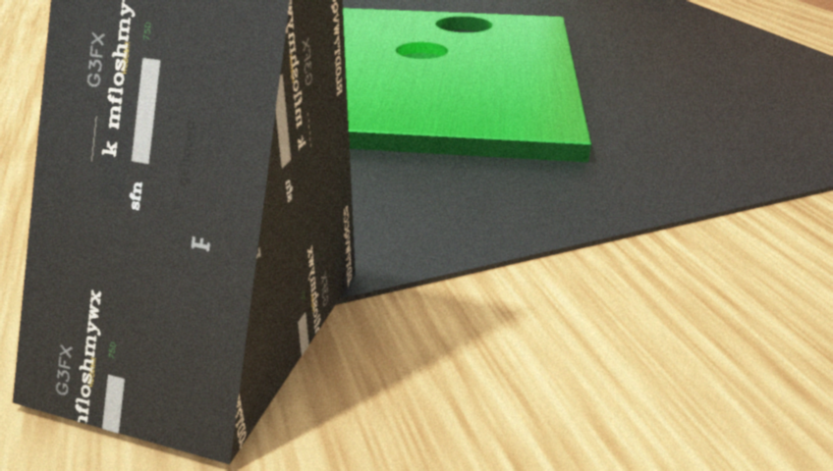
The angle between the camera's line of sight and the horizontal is 33 degrees.
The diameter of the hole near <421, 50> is 0.03 meters.
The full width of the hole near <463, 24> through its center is 0.03 meters.
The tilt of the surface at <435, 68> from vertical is 90 degrees.
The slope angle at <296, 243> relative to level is 90 degrees.
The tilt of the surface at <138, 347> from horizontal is 62 degrees.
